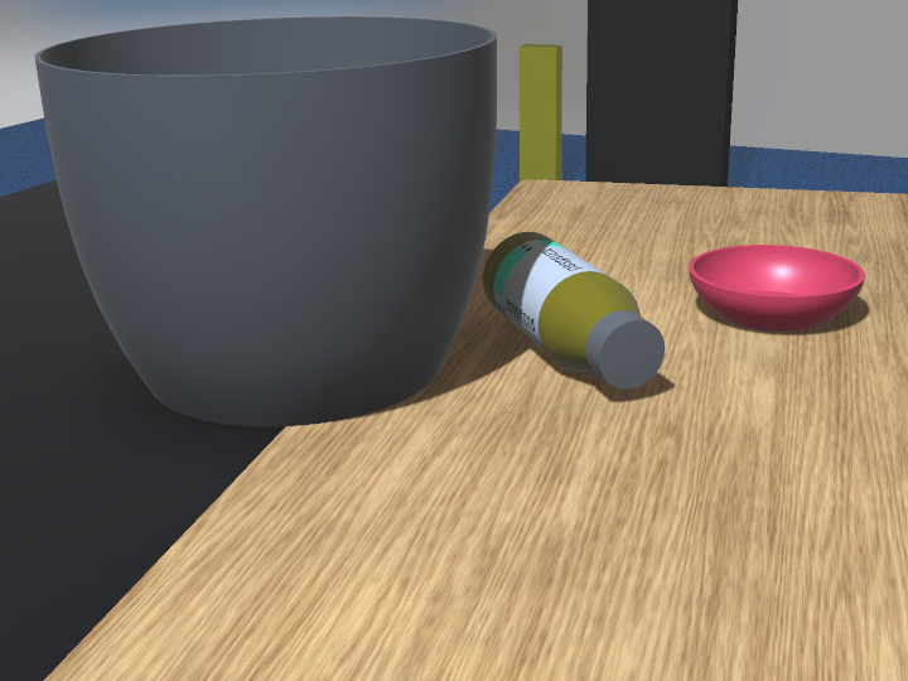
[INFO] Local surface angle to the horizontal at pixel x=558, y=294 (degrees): 44
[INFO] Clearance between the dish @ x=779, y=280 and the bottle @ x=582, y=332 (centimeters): 5.1
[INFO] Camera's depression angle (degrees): 21
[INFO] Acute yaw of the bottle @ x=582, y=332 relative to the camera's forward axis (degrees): 19
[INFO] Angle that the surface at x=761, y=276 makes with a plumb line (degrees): 42
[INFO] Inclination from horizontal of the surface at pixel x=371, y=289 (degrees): 78
